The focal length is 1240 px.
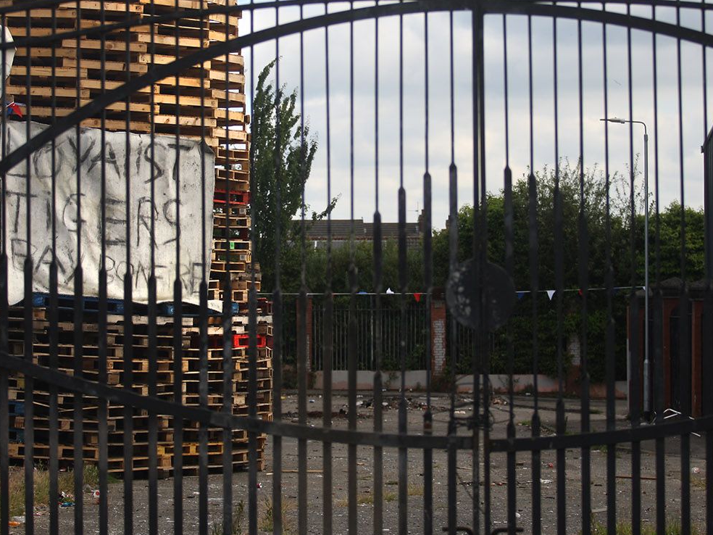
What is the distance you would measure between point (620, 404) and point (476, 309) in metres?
25.3

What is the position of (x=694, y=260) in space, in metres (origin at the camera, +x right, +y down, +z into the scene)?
(9.69, -0.22, 36.49)

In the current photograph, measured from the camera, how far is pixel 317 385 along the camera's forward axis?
1006 inches

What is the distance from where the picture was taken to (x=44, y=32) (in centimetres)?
1291

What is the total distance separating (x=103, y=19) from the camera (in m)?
5.59

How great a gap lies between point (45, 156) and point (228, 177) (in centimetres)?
363

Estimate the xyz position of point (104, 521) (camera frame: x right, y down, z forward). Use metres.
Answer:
(-1.12, 1.13, 5.51)

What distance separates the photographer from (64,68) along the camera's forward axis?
1244cm

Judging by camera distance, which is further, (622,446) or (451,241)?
(622,446)

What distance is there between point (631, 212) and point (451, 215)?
0.76 metres

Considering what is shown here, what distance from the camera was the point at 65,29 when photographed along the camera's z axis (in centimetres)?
1233

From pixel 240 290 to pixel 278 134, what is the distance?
323 inches

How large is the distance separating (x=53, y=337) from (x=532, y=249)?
7.25 feet

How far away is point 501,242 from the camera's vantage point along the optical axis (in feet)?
82.2

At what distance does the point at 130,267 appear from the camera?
561cm

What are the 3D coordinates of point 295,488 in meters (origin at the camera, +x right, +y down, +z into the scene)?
(-0.65, 2.36, 13.37)

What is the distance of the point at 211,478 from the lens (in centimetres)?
1362

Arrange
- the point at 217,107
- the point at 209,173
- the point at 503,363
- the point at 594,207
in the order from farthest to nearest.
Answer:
the point at 594,207, the point at 503,363, the point at 217,107, the point at 209,173

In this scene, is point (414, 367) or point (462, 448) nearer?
point (462, 448)

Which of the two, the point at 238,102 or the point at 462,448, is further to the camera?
the point at 238,102

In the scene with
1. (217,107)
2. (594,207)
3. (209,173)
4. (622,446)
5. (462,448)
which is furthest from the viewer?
(594,207)

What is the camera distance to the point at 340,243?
27836 mm

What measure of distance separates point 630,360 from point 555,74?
134 centimetres
